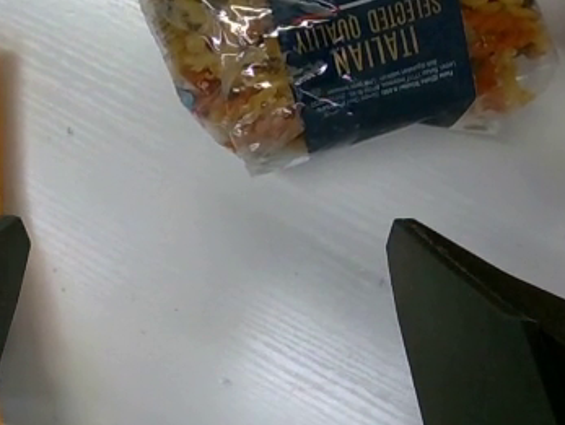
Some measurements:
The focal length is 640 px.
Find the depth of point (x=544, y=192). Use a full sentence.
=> The photo places point (x=544, y=192) at a depth of 29.4 cm.
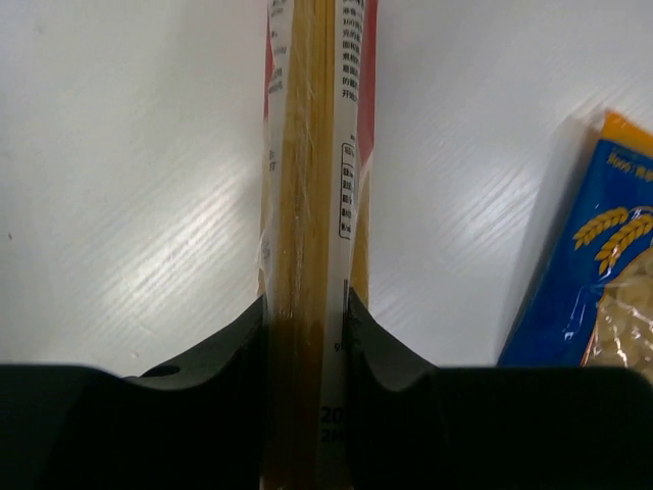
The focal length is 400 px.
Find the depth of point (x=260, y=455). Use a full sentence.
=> The photo places point (x=260, y=455) at a depth of 10.2 cm.
